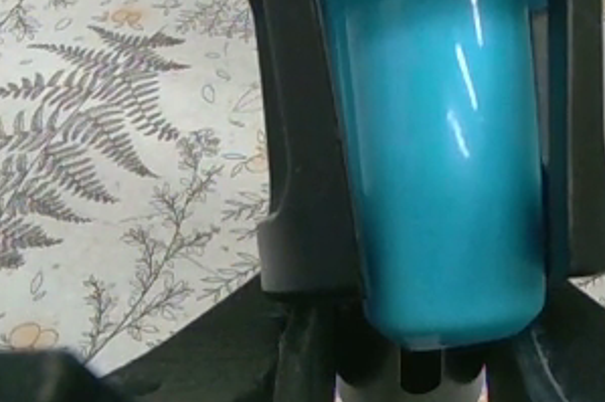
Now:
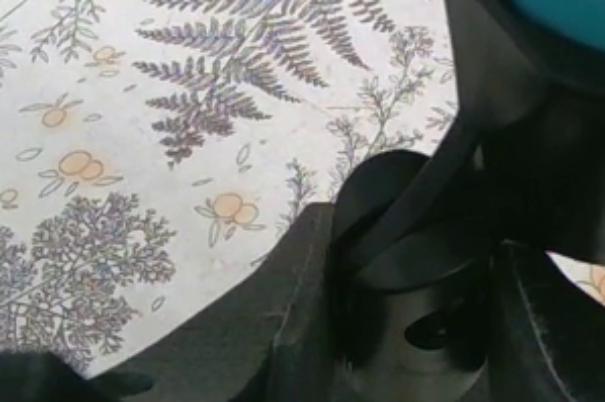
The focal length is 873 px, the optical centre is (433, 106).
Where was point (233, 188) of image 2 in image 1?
[29, 318]
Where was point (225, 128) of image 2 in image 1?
[14, 261]
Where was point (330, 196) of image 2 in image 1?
[134, 300]
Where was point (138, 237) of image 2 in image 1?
out of view
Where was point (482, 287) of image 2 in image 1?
moved
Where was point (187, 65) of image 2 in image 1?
out of view
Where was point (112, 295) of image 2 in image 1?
out of view
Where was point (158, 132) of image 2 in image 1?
out of view
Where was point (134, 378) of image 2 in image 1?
on the gripper
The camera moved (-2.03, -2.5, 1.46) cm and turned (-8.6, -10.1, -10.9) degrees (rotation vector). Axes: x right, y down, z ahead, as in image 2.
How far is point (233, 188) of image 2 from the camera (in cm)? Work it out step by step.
Same point in image 1: (29, 318)
Lens distortion: small
Without the rotation = (29, 318) rotated by (8.6, 10.1, 10.9) degrees = (191, 115)
Parallax in y = 115 - 188 = -73 px
Pixels from centre = 115 - 106 = 9 px
Depth = (focal length * move down - pixels from centre * move ahead) / parallax = (873 * (-2.5) - 9 * 1.46) / (-73) = (-2182.5 - 13.14) / (-73) = -2195.64 / (-73) = 30.1 cm
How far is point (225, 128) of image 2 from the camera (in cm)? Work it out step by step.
Same point in image 1: (14, 261)
Lens distortion: small
Without the rotation = (14, 261) rotated by (8.6, 10.1, 10.9) degrees = (185, 61)
Parallax in y = 61 - 128 = -67 px
Pixels from centre = 61 - 106 = -45 px
Depth = (focal length * move down - pixels from centre * move ahead) / parallax = (873 * (-2.5) - (-45) * 1.46) / (-67) = (-2182.5 - (-65.7)) / (-67) = -2116.8 / (-67) = 31.6 cm
